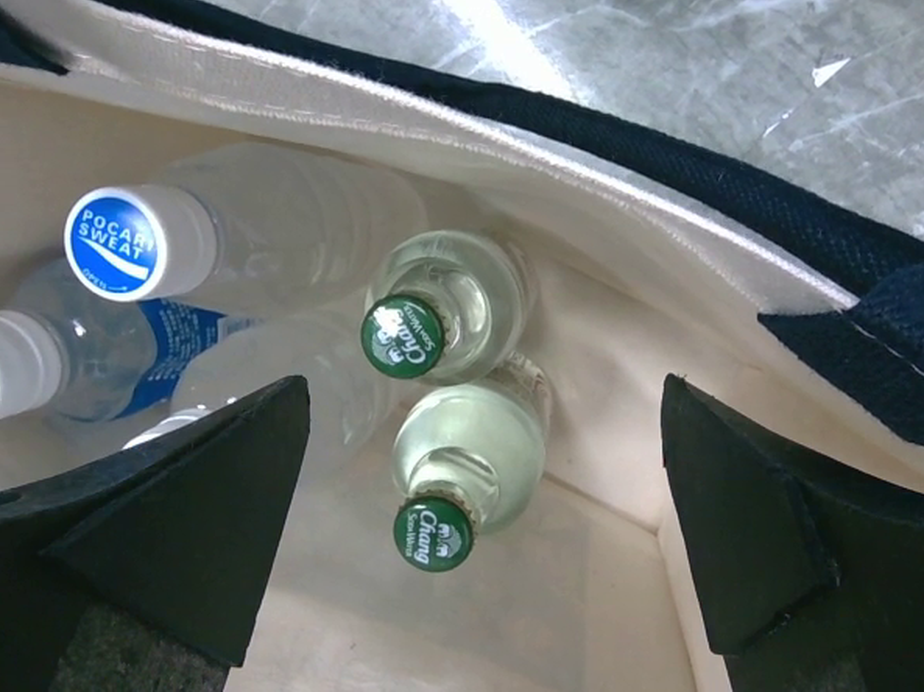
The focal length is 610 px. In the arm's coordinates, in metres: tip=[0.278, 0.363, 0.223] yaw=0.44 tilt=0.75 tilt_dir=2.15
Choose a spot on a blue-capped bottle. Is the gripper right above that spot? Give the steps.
Blue-capped bottle: at (264, 231)
Spot straight below the gripper: (530, 319)
Error right in the picture ≈ -0.079 m
Error up in the picture ≈ 0.038 m
Picture right, in the arm's axes = (cos(yaw), sin(yaw)) = (cos(0.44), sin(0.44)) = (0.905, 0.426)
Picture up, in the arm's axes = (-sin(yaw), cos(yaw)) = (-0.426, 0.905)
Move = error right × picture right + error up × picture up = -0.079 × (0.905, 0.426) + 0.038 × (-0.426, 0.905) = (-0.088, 0.001) m
New position = tip + move = (0.278, 0.363) + (-0.088, 0.001) = (0.190, 0.364) m
Length of the move = √((-0.088)² + 0.001²) = 0.088 m
Lined up (within 0.02 m)? 0.088 ≥ 0.02, so no
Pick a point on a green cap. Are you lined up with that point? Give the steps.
Green cap: at (433, 529)
Spot straight below the gripper: (530, 319)
Error right in the picture ≈ -0.024 m
Error up in the picture ≈ -0.058 m
Picture right, in the arm's axes = (cos(yaw), sin(yaw)) = (cos(0.44), sin(0.44)) = (0.905, 0.426)
Picture up, in the arm's axes = (-sin(yaw), cos(yaw)) = (-0.426, 0.905)
Move = error right × picture right + error up × picture up = -0.024 × (0.905, 0.426) + (-0.058) × (-0.426, 0.905) = (0.003, -0.063) m
New position = tip + move = (0.278, 0.363) + (0.003, -0.063) = (0.281, 0.300) m
Length of the move = √(0.003² + (-0.063)²) = 0.063 m
Lined up (within 0.02 m)? 0.063 ≥ 0.02, so no
